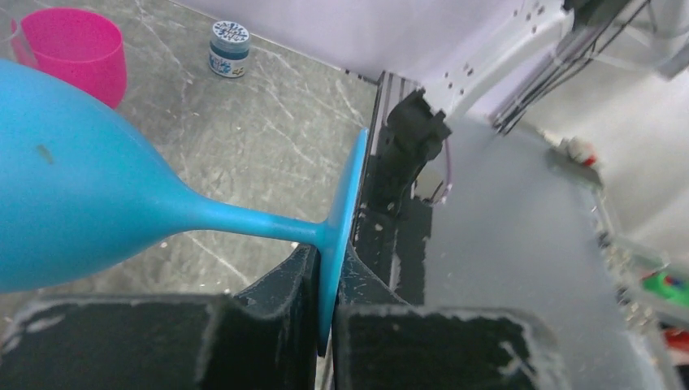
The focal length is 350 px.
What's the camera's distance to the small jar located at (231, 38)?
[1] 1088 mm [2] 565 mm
2
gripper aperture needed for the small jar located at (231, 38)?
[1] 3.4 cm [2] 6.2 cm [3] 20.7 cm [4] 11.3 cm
2
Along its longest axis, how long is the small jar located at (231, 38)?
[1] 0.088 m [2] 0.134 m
1
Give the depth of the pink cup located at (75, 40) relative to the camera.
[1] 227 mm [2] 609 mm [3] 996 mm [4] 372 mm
4
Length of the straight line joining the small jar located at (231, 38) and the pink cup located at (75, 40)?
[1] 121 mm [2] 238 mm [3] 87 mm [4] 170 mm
2
